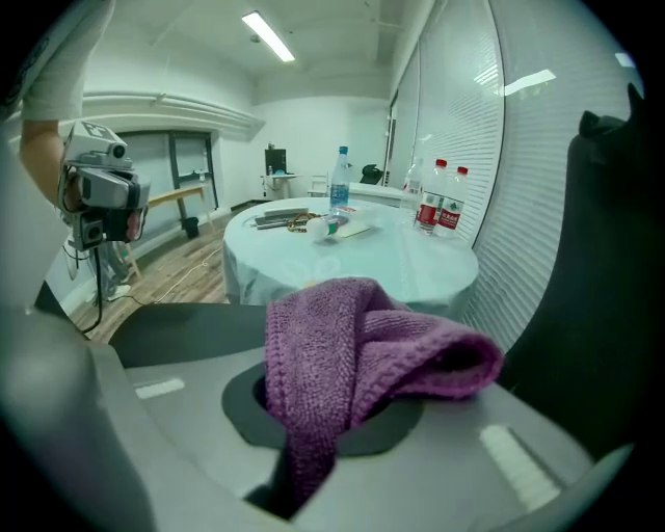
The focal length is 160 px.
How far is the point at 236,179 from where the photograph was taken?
3.143 m

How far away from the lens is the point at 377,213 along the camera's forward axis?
430mm

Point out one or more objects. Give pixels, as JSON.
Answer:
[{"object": "cloth", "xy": [353, 352]}]

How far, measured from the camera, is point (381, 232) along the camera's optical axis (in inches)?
16.53

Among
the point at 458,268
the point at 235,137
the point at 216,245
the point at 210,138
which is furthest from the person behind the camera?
the point at 235,137

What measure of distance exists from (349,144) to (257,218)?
11.030ft

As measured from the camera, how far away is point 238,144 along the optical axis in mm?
2856

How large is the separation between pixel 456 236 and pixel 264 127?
432.6 centimetres

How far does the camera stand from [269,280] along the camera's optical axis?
0.737 ft

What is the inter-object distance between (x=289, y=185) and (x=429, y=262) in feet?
11.940

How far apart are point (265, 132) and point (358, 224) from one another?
4.157 metres

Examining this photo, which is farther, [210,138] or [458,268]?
[210,138]

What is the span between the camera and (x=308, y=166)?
125.52 inches

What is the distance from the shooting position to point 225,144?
254.7 cm

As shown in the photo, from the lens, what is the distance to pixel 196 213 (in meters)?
2.299

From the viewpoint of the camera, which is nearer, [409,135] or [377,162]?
[409,135]

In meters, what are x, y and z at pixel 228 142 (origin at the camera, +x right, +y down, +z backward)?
(-2.246, -2.584, -2.573)

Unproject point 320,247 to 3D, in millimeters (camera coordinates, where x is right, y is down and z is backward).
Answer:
(-21, -27, -316)
